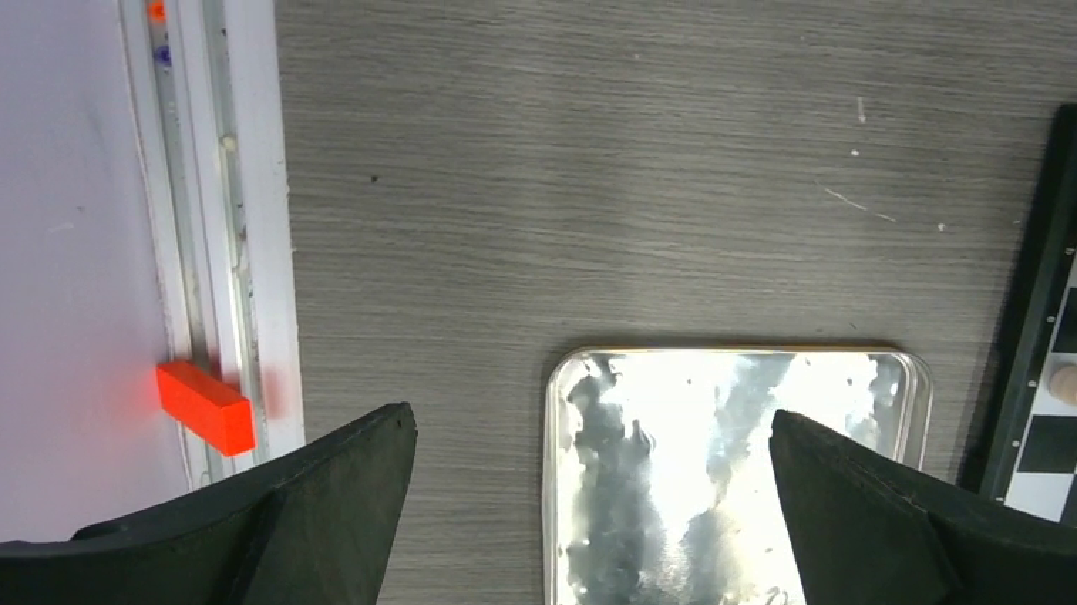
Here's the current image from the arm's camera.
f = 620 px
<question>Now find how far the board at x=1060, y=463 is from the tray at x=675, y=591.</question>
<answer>206 mm</answer>
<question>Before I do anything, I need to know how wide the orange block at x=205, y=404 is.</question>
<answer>28 mm</answer>
